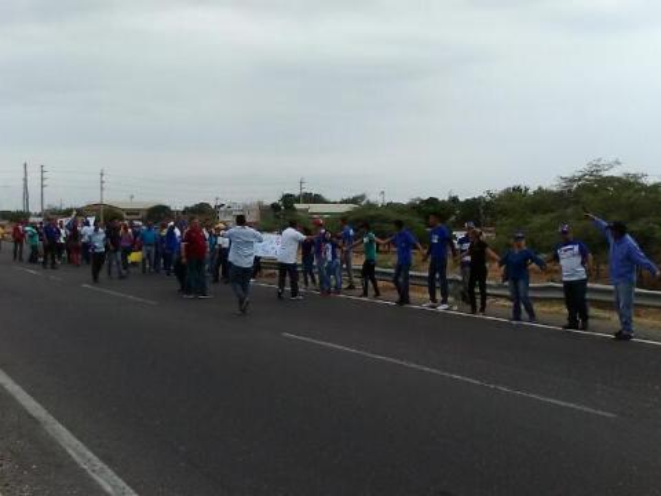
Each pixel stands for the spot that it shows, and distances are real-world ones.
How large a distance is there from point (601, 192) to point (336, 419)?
2118cm

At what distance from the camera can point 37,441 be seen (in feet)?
22.7

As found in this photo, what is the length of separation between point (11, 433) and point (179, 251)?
15.0m

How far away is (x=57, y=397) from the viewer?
8523 mm

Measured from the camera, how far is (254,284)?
78.8 feet

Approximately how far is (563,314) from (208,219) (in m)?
16.7

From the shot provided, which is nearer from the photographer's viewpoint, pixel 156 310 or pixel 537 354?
pixel 537 354

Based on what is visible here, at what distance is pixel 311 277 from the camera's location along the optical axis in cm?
2338

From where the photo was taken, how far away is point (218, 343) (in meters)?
11.9

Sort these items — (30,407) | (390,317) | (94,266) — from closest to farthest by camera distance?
(30,407) → (390,317) → (94,266)

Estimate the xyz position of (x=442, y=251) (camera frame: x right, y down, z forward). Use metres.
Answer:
(2.22, 0.07, 16.96)

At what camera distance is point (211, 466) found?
20.0 feet

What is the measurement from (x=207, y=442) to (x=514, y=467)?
2.37 metres

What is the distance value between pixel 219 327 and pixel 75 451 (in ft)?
23.5

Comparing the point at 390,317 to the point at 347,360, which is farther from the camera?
the point at 390,317

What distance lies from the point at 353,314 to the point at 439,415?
27.1 feet

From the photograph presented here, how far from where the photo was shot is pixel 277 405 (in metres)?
7.93

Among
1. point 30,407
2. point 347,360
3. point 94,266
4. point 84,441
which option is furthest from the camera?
point 94,266

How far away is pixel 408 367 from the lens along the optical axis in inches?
390

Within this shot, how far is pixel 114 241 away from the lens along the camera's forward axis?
85.7 ft

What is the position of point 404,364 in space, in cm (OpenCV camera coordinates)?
(87, 137, 1011)

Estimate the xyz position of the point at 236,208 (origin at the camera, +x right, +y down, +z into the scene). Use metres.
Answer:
(-4.21, -1.75, 38.63)

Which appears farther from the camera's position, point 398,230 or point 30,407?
point 398,230
